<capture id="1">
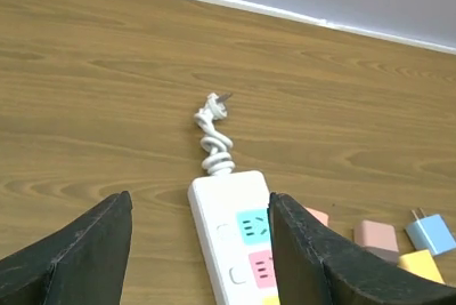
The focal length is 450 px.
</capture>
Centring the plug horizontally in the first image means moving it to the left.
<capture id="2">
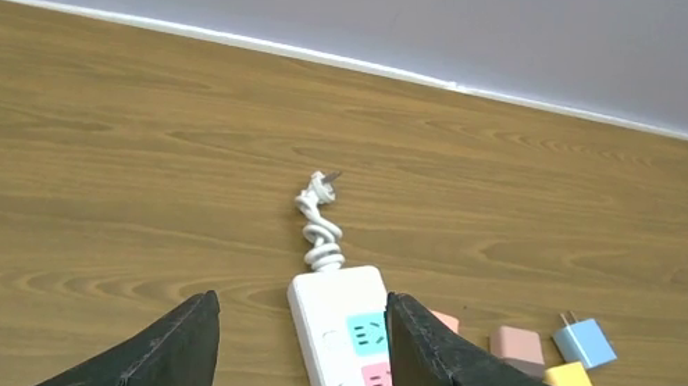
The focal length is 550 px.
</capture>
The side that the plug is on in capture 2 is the right.
